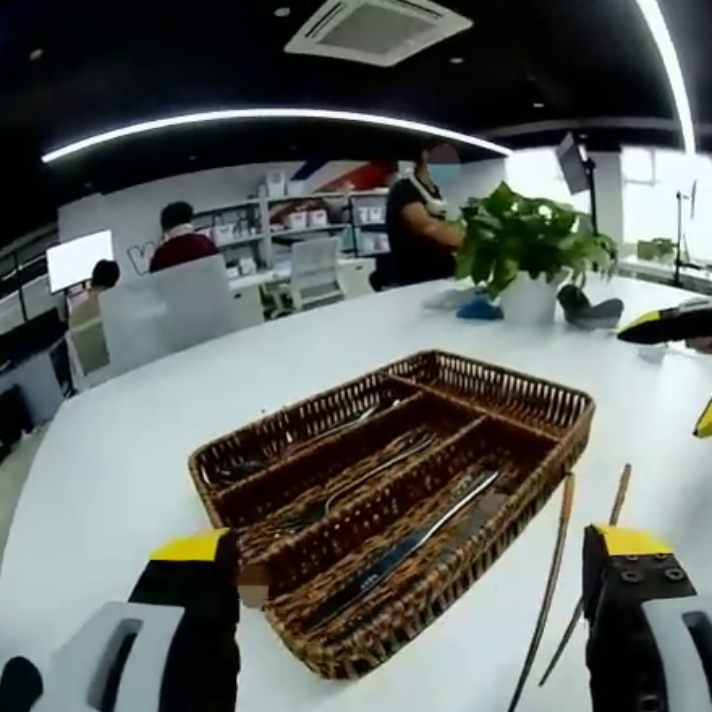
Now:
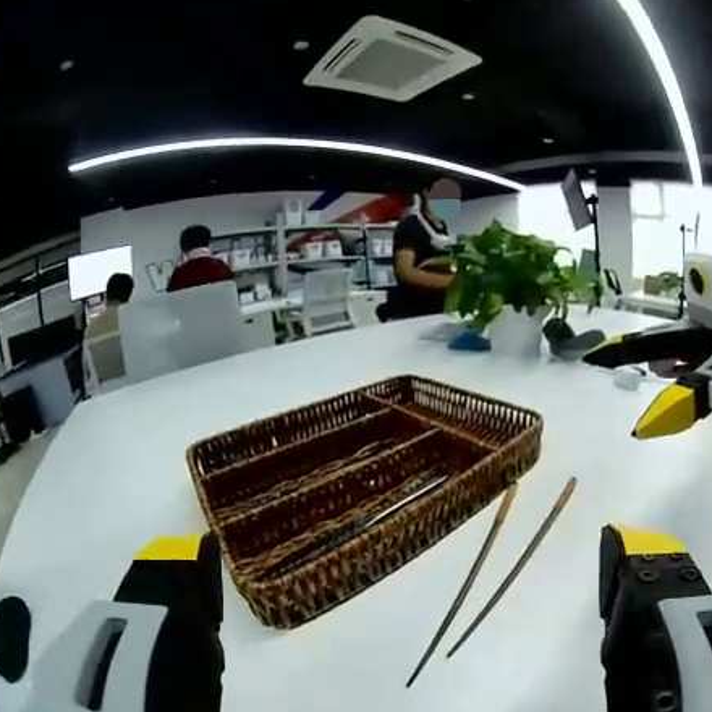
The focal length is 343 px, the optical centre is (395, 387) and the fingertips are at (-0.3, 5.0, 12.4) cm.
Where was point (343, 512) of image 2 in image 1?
[390, 524]
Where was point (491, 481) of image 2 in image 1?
[554, 476]
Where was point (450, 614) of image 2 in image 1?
[536, 635]
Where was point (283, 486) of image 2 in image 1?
[310, 494]
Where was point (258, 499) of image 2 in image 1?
[281, 513]
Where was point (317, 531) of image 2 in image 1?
[364, 551]
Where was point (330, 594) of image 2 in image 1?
[400, 634]
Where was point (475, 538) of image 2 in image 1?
[544, 541]
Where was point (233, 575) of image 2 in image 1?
[271, 619]
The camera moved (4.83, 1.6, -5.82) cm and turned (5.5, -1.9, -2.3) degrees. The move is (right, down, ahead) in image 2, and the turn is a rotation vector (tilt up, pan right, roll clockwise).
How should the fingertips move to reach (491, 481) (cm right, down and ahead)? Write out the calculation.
Same point in image 1: (554, 476)
Lens distortion: too large to triangulate
Estimated depth ≈ 30.6 cm
Right of the camera ≈ 9.0 cm
Down from the camera ≈ 8.8 cm
From the fingertips = (right, down, depth) - fingertips = (9.0, 8.8, 30.6) - (-0.3, 5.0, 12.4) = (9.3, 3.8, 18.2) cm
Between the fingers? no
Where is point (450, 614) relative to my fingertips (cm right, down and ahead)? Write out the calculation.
Same point in image 1: (536, 635)
Lens distortion: too large to triangulate
Estimated depth ≈ 20.0 cm
Right of the camera ≈ 3.9 cm
Down from the camera ≈ 15.9 cm
From the fingertips = (right, down, depth) - fingertips = (3.9, 15.9, 20.0) - (-0.3, 5.0, 12.4) = (4.2, 10.9, 7.6) cm
Between the fingers? no
